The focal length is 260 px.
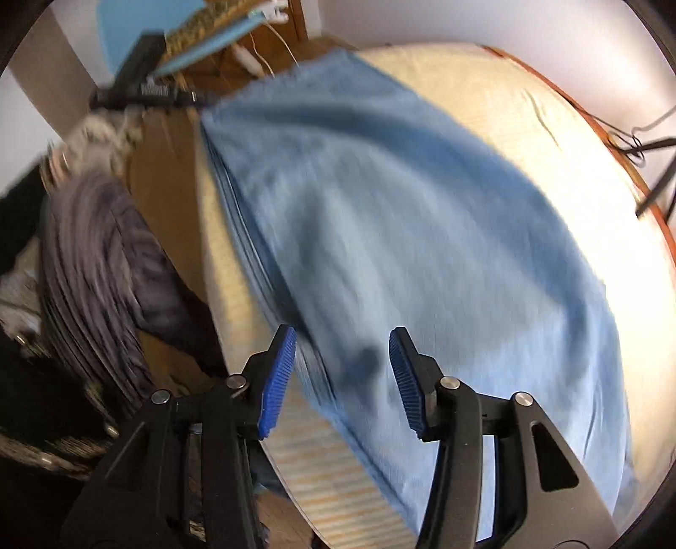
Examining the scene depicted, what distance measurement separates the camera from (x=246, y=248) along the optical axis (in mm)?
177

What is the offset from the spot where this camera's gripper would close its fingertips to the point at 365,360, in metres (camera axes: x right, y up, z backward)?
(0.013, -0.015, -0.008)

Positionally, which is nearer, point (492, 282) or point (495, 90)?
point (492, 282)

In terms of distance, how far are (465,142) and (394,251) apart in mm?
139

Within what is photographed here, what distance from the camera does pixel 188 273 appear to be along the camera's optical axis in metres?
0.641

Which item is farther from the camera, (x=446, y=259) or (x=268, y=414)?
(x=446, y=259)

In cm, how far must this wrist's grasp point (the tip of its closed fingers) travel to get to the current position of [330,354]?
1.9

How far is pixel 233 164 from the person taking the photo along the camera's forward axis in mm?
210

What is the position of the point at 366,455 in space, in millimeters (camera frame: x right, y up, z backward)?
(16, -108, -121)

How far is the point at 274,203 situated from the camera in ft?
0.612

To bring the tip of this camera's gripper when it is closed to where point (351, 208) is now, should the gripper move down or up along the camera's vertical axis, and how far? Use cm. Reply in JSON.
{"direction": "up", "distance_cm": 7.7}

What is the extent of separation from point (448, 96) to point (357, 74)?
11.7 cm

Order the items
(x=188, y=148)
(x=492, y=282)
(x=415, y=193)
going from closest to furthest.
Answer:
1. (x=492, y=282)
2. (x=415, y=193)
3. (x=188, y=148)

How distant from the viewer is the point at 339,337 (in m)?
0.143

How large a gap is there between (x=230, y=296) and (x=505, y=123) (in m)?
0.334

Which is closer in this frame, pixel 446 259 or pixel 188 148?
pixel 446 259

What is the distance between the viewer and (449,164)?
18.9 cm

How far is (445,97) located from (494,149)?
9.4cm

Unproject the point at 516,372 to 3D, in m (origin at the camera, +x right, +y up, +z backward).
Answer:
(0.116, -0.069, -0.132)

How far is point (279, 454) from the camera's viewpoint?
0.417 ft

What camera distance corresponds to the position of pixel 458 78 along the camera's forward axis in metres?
0.260

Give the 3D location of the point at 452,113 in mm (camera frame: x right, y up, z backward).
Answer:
(124, 169, -229)

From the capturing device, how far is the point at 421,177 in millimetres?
184

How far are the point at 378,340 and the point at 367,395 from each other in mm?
32

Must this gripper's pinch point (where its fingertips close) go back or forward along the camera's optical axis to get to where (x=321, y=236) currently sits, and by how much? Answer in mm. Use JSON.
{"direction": "forward", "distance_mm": 40}

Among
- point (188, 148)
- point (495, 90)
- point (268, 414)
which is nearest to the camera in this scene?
point (268, 414)

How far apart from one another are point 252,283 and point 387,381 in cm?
10.5
